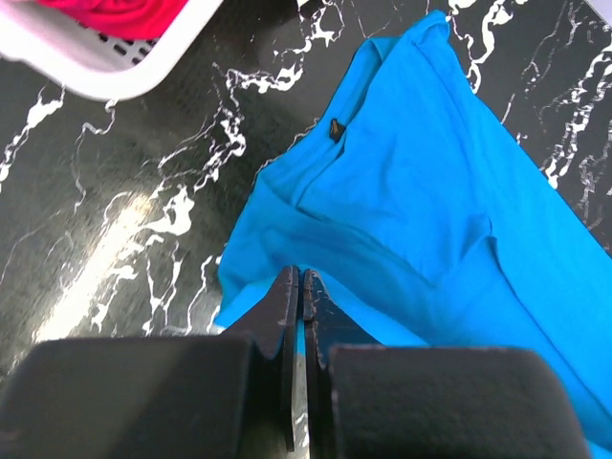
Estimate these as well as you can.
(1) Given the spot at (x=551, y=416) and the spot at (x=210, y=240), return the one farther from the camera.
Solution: the spot at (x=210, y=240)
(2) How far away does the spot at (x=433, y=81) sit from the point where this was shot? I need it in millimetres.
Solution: 327 mm
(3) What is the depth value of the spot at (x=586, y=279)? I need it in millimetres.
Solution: 396 mm
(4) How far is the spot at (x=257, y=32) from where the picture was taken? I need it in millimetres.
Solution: 312 mm
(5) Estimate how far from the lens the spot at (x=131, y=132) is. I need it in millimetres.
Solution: 296 mm
